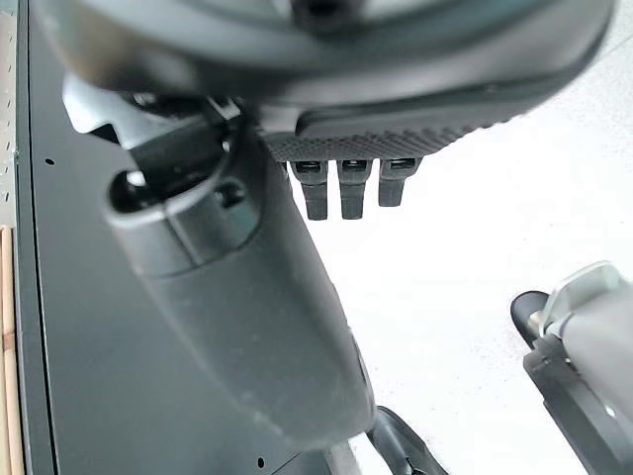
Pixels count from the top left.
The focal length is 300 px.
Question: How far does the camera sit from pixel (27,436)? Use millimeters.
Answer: 251 millimeters

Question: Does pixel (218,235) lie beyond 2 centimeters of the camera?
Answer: yes

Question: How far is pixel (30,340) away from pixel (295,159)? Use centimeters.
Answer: 35.7 centimeters

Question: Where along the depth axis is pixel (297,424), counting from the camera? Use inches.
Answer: 2.7 inches

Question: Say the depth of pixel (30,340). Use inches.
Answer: 11.4 inches

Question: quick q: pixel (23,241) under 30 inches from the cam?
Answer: yes

